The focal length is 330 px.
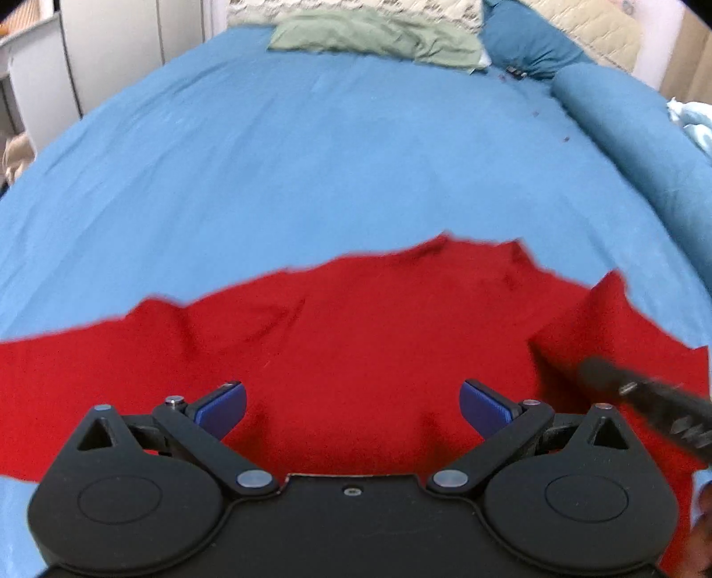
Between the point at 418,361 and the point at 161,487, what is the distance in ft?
0.639

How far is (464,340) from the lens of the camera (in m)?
0.239

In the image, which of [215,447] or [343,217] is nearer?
[215,447]

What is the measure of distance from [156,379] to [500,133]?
0.614 m

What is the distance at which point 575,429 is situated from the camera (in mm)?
80

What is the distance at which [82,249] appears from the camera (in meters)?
0.259

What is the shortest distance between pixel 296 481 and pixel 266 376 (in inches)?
6.18

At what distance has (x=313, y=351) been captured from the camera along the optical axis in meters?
0.224

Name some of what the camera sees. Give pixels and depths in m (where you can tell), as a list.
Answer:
- blue bedsheet (311,155): 0.374 m
- rolled blue duvet (645,133)
- red knit sweater (356,337): 0.233 m

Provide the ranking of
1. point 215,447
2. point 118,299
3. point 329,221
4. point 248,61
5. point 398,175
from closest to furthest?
point 215,447
point 118,299
point 329,221
point 398,175
point 248,61

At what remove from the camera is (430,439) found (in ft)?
0.640

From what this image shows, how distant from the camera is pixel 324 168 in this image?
0.358 metres

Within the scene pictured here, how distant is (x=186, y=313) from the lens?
0.232 m

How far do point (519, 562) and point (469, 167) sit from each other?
1.464ft

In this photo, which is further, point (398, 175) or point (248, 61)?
point (248, 61)

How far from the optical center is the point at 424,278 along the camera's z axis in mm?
270

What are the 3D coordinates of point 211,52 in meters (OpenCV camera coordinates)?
(-0.419, -0.755, 0.673)

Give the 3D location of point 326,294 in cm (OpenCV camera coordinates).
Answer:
(-2.2, -1.2, 25.2)
